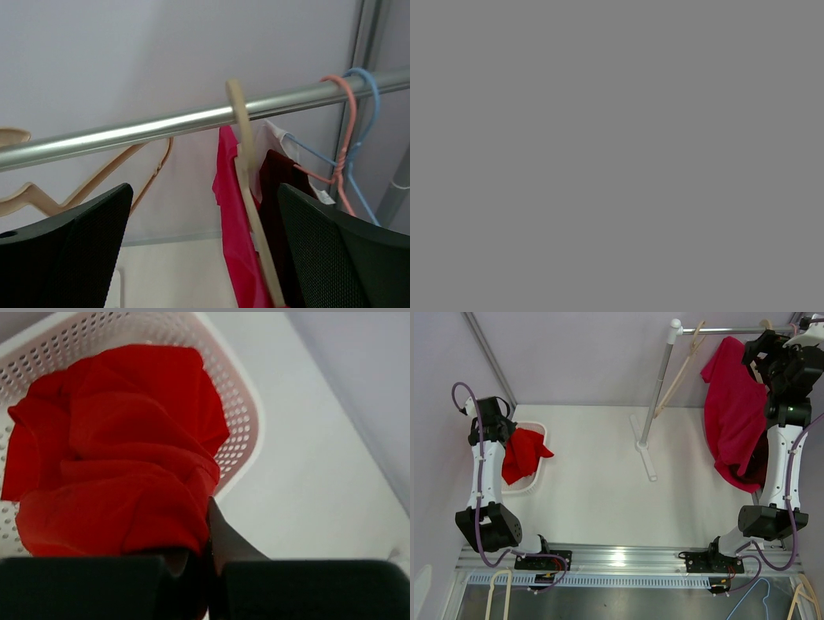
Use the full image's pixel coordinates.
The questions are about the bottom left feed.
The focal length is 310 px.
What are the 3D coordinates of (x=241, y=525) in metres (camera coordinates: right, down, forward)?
(0.054, 0.086, 0.448)

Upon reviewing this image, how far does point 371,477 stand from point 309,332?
0.921 ft

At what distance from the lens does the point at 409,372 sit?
42.5 centimetres

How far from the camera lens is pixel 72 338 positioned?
315 millimetres

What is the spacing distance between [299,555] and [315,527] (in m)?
0.055

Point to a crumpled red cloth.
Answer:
[116,462]

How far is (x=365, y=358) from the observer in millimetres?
457

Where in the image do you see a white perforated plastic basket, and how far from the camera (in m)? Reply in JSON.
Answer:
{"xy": [241, 392], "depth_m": 0.367}

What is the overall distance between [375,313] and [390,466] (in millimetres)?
283

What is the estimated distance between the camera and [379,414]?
505 mm

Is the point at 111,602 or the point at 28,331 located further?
the point at 28,331

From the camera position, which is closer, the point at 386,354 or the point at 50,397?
the point at 50,397

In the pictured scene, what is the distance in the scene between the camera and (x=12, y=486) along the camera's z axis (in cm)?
32.3

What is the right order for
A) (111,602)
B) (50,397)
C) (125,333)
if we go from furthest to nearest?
(125,333), (50,397), (111,602)

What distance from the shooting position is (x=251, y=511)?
45.5 cm

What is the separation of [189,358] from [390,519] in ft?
1.620

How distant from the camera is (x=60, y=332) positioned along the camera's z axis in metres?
0.291

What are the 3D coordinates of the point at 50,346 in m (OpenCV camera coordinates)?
(-0.152, -0.117, 0.299)

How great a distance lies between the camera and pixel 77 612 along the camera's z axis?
3.1 cm
